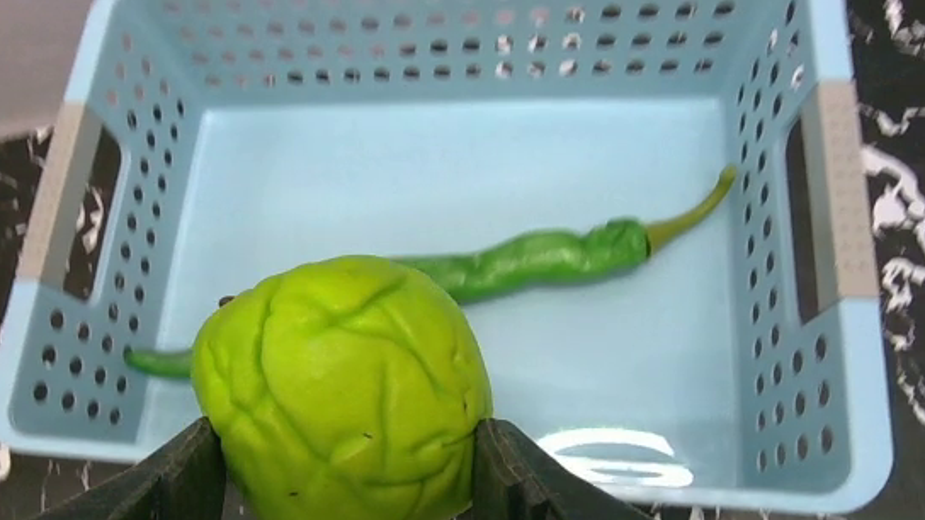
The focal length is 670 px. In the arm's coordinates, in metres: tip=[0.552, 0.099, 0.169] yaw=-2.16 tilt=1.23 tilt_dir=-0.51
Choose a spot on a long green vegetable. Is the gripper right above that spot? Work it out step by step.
Long green vegetable: pixel (538, 257)
Going straight down, the gripper lands at: (354, 431)
Offset right in the image ~ 0.050 m
Offset up in the image ~ 0.100 m
Image right, in the arm's axes = (cos(yaw), sin(yaw)) = (cos(-2.16), sin(-2.16)) = (-0.556, -0.831)
Image up, in the arm's axes = (-sin(yaw), cos(yaw)) = (0.831, -0.556)
Move = offset right * image right + offset up * image up = 0.050 * (-0.556, -0.831) + 0.100 * (0.831, -0.556) = (0.055, -0.097) m
Target = tip + move = (0.552, 0.099) + (0.055, -0.097) = (0.607, 0.002) m
Length of the move = sqrt(0.055**2 + (-0.097)**2) = 0.112 m
Lined up (within 0.02 m)? 0.112 >= 0.02, so no
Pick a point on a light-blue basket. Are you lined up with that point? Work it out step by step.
Light-blue basket: pixel (436, 102)
Going straight down, the gripper lands at: (354, 431)
Offset right in the image ~ 0.008 m
Offset up in the image ~ 0.199 m
Image right, in the arm's axes = (cos(yaw), sin(yaw)) = (cos(-2.16), sin(-2.16)) = (-0.556, -0.831)
Image up, in the arm's axes = (-sin(yaw), cos(yaw)) = (0.831, -0.556)
Move = offset right * image right + offset up * image up = 0.008 * (-0.556, -0.831) + 0.199 * (0.831, -0.556) = (0.161, -0.117) m
Target = tip + move = (0.552, 0.099) + (0.161, -0.117) = (0.713, -0.018) m
Length of the move = sqrt(0.161**2 + (-0.117)**2) = 0.199 m
Lined up (within 0.02 m)? 0.199 >= 0.02, so no
